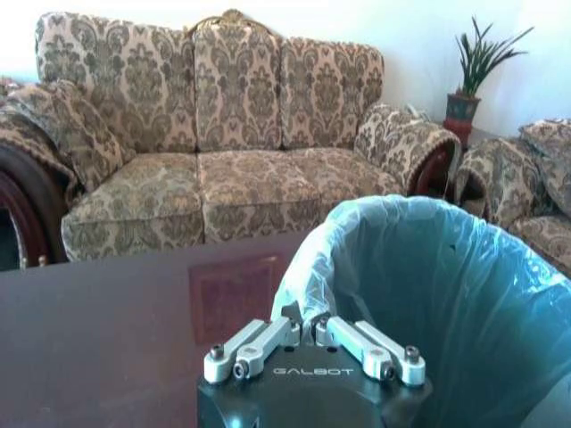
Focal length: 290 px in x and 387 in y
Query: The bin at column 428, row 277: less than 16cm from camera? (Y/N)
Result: N
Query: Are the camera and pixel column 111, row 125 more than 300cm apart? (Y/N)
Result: N
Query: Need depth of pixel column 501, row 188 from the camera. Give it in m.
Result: 1.418m
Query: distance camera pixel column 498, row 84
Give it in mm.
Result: 2734mm
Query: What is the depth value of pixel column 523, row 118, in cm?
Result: 285.7cm
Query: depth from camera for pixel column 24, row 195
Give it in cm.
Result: 105.7cm
